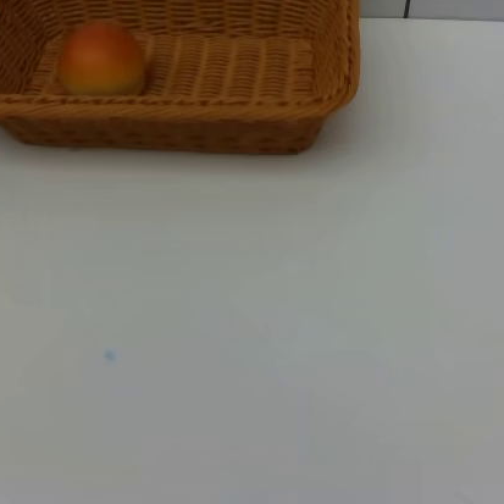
(1) Is the tan basket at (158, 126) sitting left or right of the fingertips?
1. right
2. left
Solution: 2
(2) Moving forward 30 cm along where it's aimed, does the hand stay short of the tan basket?
1. No
2. Yes
Solution: 2
